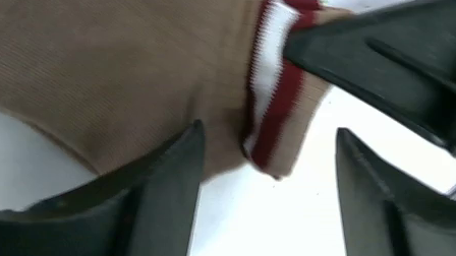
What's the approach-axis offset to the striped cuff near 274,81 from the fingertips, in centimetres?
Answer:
3.6 cm
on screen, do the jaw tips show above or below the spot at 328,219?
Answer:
above
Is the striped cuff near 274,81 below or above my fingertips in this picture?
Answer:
above
